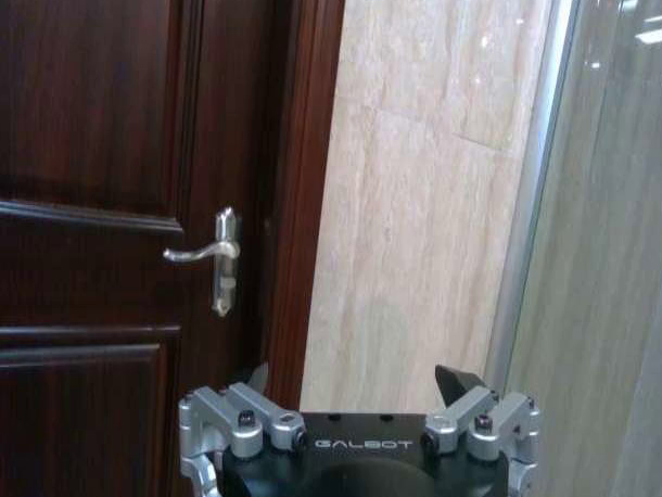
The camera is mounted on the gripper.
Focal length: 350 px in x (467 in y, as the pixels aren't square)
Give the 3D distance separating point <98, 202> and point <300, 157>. Just about 0.297 meters.
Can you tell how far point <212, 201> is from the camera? The depth is 0.575 meters.
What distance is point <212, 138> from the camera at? 0.562 meters, roughly.
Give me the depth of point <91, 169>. Its depth is about 0.508 meters.
